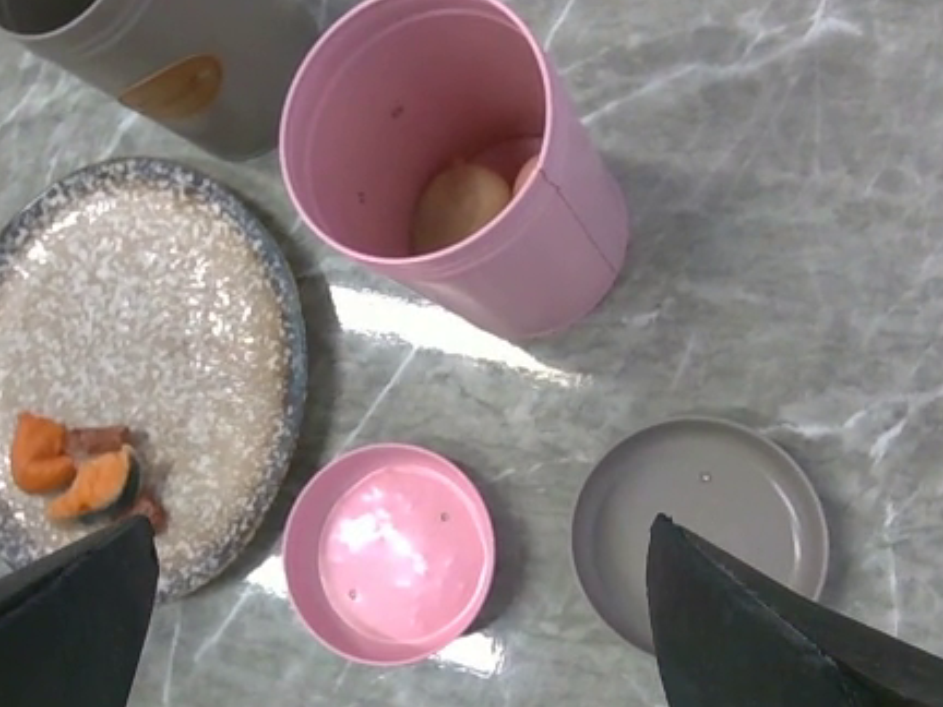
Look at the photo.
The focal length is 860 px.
1. Give your best guess for how wide the pink lid at column 389, row 535 is. Tell me briefly.
108 mm or so.
2. The pink lid at column 389, row 535 or the pink cup at column 433, row 77: which one is farther away from the camera? Answer in a sentence.
The pink lid is the farther one.
3. Let me know the depth of the beige ball at column 466, row 195. Tell me briefly.
Somewhere near 415 mm.
